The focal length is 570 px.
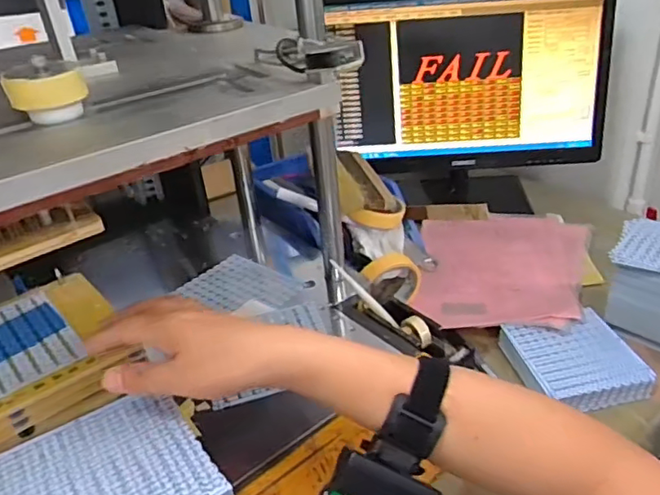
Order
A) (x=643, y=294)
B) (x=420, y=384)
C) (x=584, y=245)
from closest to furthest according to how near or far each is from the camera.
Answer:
(x=420, y=384), (x=643, y=294), (x=584, y=245)

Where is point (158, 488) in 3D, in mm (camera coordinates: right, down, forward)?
(-104, 147, 357)

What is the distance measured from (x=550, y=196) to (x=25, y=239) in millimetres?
866

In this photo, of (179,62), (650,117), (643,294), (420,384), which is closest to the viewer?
(420,384)

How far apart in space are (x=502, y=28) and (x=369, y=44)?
197mm

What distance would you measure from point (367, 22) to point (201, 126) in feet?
1.756

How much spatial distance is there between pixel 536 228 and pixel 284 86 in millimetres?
546

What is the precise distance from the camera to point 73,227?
0.412m

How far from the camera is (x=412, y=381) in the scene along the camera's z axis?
36.9 cm

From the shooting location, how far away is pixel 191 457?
37.4 centimetres

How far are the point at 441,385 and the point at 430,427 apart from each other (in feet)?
0.091

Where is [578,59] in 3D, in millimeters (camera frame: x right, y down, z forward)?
(366, -277, 823)

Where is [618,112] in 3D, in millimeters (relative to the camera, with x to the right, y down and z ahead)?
(462, -217, 890)

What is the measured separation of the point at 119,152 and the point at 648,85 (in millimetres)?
847

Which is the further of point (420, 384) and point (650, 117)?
point (650, 117)

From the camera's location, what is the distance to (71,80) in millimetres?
414

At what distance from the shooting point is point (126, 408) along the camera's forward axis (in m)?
0.418

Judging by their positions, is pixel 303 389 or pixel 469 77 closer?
pixel 303 389

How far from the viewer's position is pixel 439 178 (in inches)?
43.46

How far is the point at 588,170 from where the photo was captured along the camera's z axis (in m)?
0.974

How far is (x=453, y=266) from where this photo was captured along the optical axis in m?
0.802

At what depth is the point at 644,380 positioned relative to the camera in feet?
1.853
